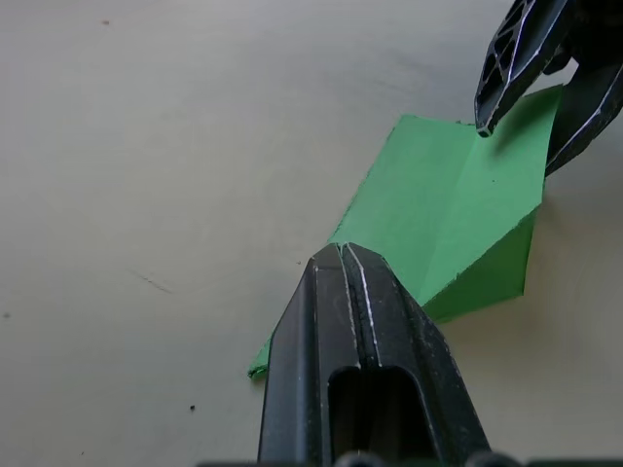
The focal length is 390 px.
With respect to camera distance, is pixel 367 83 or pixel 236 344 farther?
pixel 367 83

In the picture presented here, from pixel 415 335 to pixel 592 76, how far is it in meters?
0.136

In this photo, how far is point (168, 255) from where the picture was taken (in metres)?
0.128

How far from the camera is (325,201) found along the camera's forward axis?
0.151m

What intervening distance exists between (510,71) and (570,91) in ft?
0.084

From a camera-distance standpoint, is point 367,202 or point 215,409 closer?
point 215,409

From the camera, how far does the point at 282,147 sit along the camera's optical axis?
0.168 metres

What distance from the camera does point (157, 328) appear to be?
11.2cm

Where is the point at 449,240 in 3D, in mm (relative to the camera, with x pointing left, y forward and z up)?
(-48, 134, -3)

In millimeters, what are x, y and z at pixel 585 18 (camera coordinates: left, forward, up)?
(-101, 140, 79)

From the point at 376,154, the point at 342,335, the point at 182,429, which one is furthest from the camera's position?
the point at 376,154

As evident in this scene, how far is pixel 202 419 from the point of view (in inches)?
3.87

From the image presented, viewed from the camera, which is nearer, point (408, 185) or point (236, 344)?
point (236, 344)

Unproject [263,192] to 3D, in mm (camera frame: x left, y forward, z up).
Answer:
(19, 151, 16)

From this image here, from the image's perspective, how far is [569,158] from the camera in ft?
0.456

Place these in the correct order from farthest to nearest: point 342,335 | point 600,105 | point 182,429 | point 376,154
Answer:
point 376,154
point 600,105
point 182,429
point 342,335

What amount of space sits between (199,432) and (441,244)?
0.315ft

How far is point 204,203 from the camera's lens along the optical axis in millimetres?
144

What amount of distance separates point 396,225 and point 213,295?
7.2cm

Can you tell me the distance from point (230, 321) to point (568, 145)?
13.0 cm

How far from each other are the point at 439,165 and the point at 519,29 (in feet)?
0.189

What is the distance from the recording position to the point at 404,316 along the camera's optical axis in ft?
0.217

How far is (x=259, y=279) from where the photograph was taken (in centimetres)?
12.7
